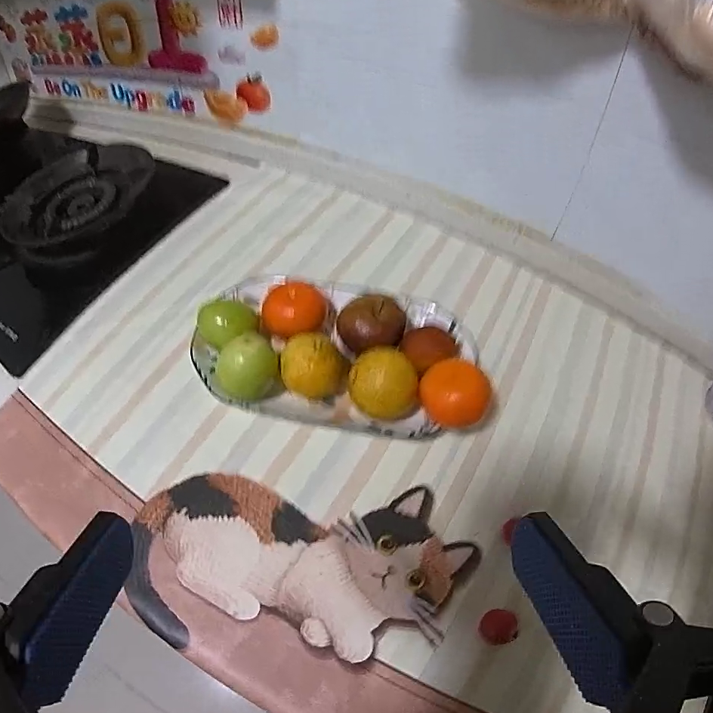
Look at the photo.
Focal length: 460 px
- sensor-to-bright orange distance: 36 cm
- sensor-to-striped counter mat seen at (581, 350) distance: 47 cm
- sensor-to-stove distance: 55 cm
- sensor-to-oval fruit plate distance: 45 cm
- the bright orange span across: 6 cm
